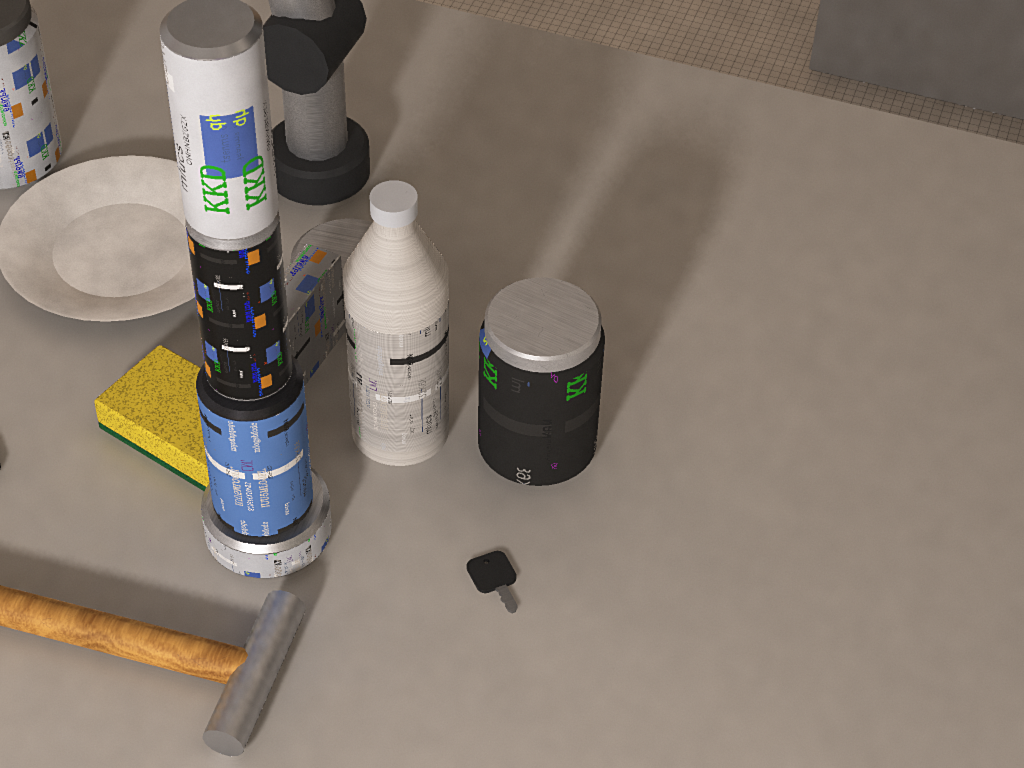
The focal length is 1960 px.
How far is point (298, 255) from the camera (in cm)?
139.4
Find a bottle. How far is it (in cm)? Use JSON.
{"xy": [397, 333], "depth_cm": 127.1}
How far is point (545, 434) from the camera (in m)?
1.312
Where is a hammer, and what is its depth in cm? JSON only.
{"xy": [176, 652], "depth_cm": 123.0}
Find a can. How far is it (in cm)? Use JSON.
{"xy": [220, 117], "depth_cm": 102.6}
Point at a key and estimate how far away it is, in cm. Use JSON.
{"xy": [494, 576], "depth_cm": 130.1}
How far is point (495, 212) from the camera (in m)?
1.547
